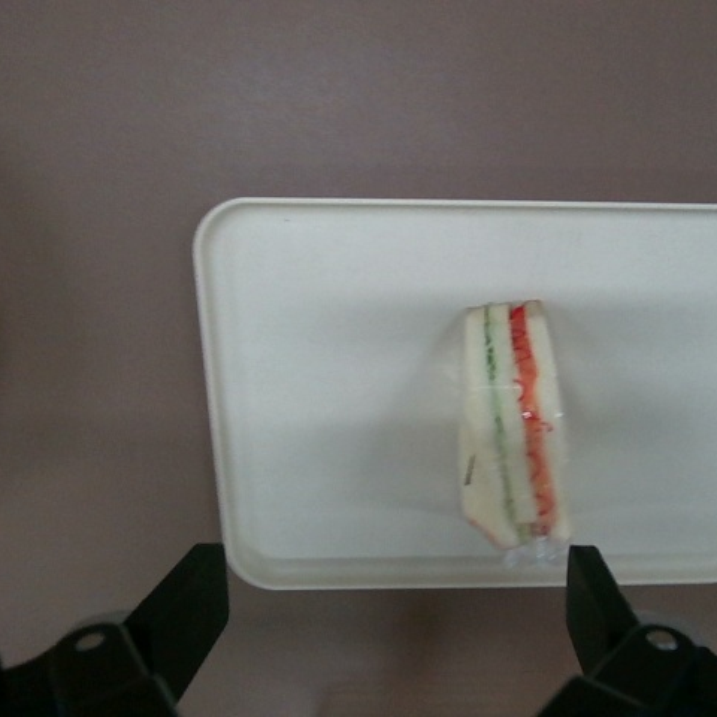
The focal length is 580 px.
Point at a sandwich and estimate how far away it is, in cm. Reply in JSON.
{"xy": [511, 426], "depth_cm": 32.3}
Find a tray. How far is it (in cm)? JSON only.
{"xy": [335, 314], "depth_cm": 36.4}
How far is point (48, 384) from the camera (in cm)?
37.1
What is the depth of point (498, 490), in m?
0.312
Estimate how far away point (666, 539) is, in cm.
41.8
